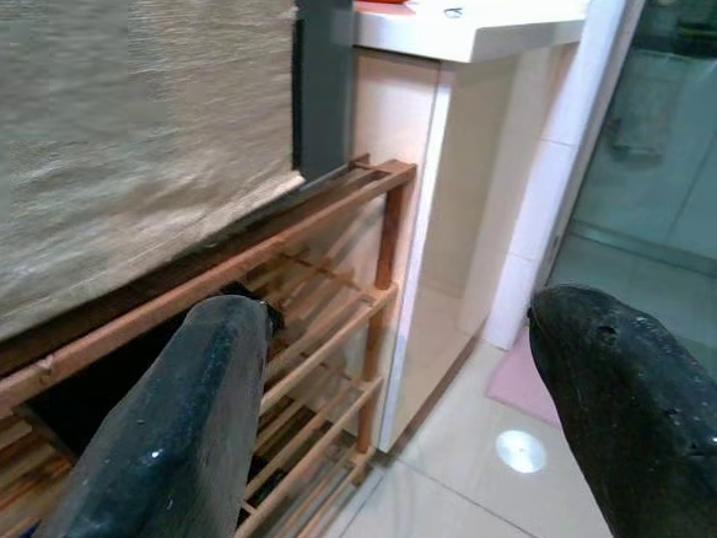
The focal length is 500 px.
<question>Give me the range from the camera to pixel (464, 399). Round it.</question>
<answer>114cm.</answer>
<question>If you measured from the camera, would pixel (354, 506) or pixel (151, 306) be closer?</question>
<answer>Pixel (151, 306) is nearer.</answer>
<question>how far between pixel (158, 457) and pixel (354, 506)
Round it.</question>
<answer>Straight line: 96cm.</answer>
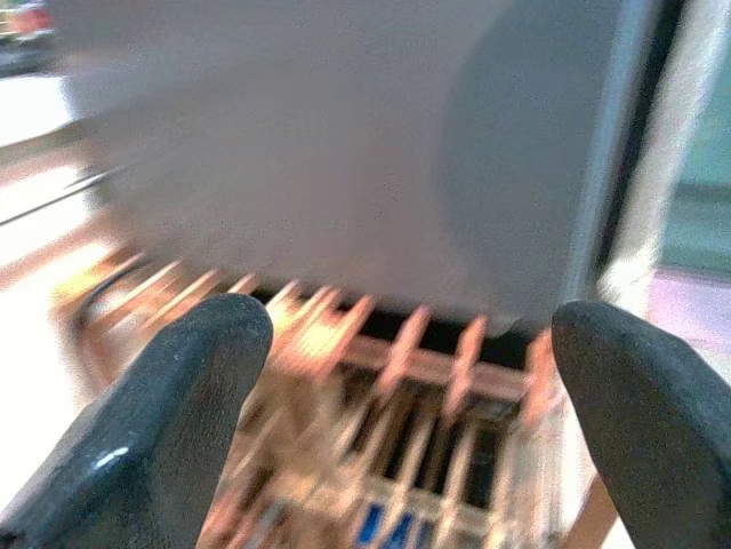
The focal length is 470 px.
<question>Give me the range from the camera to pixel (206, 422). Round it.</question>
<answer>7cm.</answer>
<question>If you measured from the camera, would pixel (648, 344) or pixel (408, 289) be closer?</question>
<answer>Pixel (648, 344) is nearer.</answer>
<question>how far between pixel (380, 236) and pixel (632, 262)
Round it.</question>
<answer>Straight line: 18cm.</answer>
